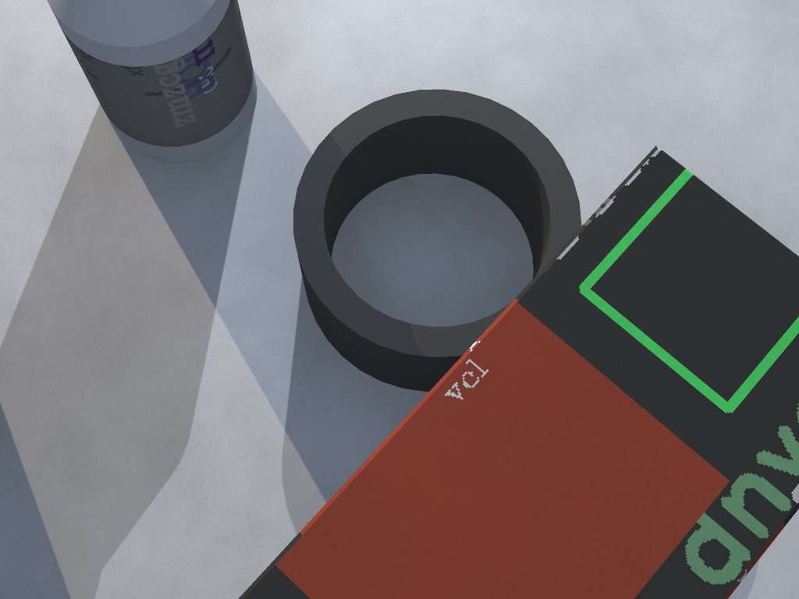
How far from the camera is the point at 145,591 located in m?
0.382

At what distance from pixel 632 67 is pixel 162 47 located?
19.2cm

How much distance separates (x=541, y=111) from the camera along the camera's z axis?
1.442 feet

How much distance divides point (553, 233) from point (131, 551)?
0.181 m

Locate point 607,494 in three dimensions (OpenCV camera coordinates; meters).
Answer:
(0.035, 0.033, 0.190)

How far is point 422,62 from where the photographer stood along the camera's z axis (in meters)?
0.446

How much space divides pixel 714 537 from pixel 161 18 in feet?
0.784

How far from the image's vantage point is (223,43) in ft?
1.235

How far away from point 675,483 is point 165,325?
0.848 feet

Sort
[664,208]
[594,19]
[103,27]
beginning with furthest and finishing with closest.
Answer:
[594,19]
[103,27]
[664,208]

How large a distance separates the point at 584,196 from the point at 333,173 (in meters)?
0.106

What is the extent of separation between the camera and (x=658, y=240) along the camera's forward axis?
20.4cm

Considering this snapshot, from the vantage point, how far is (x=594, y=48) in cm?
44.8

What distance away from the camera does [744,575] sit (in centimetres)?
18.6

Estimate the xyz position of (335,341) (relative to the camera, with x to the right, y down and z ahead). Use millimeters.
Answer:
(-22, 15, 396)

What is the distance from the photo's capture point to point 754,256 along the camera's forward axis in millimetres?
203

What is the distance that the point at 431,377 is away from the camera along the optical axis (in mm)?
384

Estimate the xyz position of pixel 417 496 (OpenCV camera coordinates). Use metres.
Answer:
(0.003, 0.033, 0.190)

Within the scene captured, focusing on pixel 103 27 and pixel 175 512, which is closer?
pixel 103 27

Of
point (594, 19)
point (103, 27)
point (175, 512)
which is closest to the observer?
point (103, 27)

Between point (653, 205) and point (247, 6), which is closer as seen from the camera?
point (653, 205)

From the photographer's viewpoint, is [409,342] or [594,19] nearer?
[409,342]

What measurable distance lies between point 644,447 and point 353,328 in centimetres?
17.9
